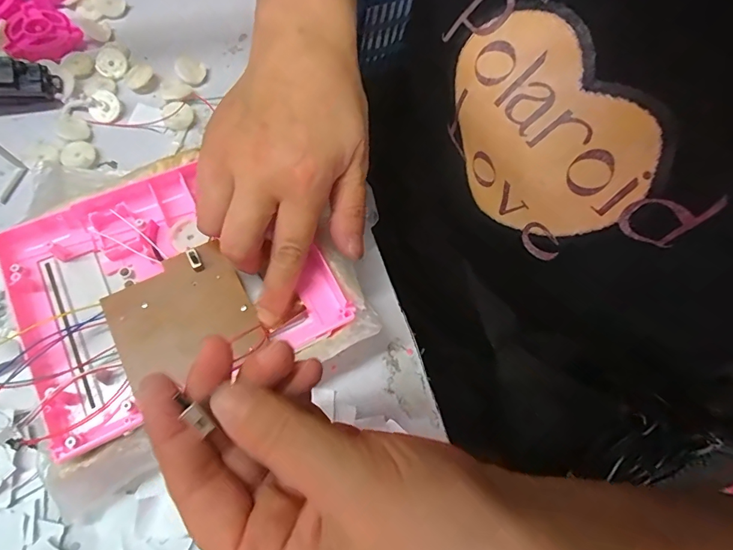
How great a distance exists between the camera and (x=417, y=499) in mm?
132

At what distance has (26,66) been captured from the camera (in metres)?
0.289

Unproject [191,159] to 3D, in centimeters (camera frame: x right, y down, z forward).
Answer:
(-11.0, -7.2, 26.5)

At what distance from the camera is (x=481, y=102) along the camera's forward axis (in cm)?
20.8

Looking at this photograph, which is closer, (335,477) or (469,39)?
(335,477)

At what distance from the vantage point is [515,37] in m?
0.193

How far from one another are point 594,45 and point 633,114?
0.106ft

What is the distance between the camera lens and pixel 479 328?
332 mm

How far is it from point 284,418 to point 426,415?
0.487 ft

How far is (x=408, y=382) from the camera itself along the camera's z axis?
0.902 ft

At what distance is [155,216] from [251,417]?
17.3 centimetres

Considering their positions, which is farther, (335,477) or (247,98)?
(247,98)

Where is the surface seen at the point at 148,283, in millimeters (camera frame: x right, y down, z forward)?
(-122, 5, 234)

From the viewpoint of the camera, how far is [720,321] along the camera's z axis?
8.81 inches

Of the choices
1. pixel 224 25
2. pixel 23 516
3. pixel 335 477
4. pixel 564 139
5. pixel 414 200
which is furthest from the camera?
pixel 224 25

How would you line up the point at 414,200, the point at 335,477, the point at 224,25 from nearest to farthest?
the point at 335,477
the point at 414,200
the point at 224,25

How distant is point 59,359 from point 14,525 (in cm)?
8.7

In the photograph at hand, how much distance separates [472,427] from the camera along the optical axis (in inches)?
13.07

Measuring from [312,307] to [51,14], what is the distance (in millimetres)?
327

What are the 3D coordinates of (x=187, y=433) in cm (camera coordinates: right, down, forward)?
(-6.4, 5.6, 14.9)

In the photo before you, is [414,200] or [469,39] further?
[414,200]

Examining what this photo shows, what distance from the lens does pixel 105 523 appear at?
21.9cm

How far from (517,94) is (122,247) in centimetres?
22.3
